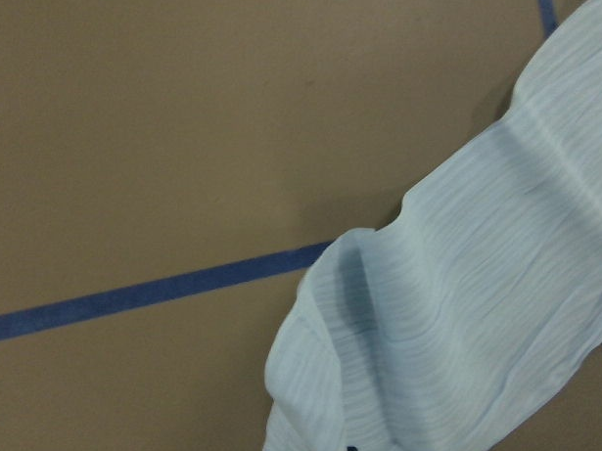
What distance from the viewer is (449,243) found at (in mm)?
228

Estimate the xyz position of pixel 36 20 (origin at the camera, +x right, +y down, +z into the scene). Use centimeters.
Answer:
(-11.3, -8.8, 19.4)

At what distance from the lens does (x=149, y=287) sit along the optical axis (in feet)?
0.646

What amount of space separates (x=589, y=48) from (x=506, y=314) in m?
0.153

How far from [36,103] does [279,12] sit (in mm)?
116

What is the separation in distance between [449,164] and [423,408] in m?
0.121

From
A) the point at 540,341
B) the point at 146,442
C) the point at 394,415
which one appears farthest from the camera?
the point at 540,341

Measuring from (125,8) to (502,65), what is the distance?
0.626 feet

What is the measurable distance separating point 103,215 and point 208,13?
104mm

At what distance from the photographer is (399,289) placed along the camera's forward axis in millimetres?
214

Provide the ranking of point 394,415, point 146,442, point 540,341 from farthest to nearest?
point 540,341 > point 394,415 > point 146,442

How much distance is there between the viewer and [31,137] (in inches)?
7.50

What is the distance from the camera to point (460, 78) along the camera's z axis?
238mm

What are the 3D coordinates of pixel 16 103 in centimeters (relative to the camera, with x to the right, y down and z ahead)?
(-11.9, -5.1, 19.0)

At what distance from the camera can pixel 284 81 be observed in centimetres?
21.6

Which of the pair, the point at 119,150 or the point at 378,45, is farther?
the point at 378,45

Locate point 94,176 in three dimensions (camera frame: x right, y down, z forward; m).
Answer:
(-0.088, -0.021, 0.195)

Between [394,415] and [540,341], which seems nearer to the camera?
[394,415]

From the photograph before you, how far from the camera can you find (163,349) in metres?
0.196

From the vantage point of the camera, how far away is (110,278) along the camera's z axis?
19.4 centimetres

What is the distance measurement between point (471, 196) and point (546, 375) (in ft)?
0.333

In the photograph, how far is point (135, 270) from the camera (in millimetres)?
196

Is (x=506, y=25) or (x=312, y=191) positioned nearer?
(x=312, y=191)
